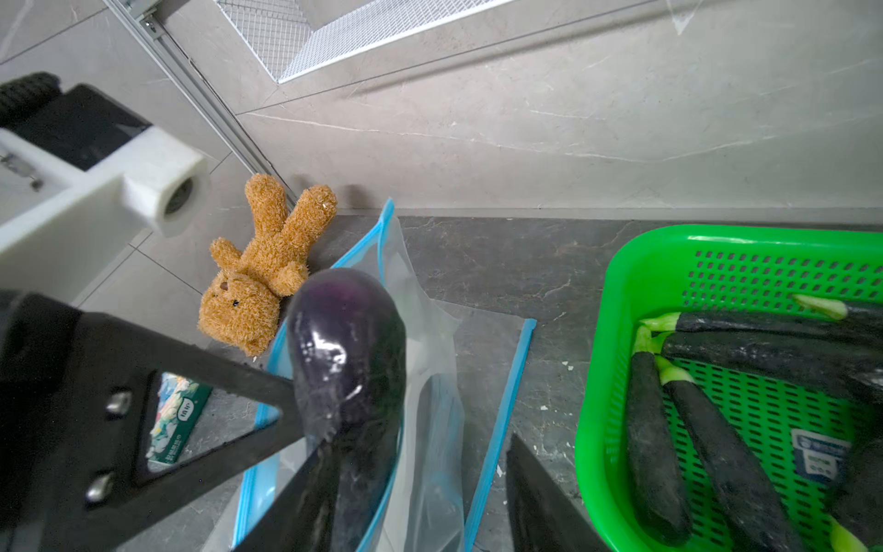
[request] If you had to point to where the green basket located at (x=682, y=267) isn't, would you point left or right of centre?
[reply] left
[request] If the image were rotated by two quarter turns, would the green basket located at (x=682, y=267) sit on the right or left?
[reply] left
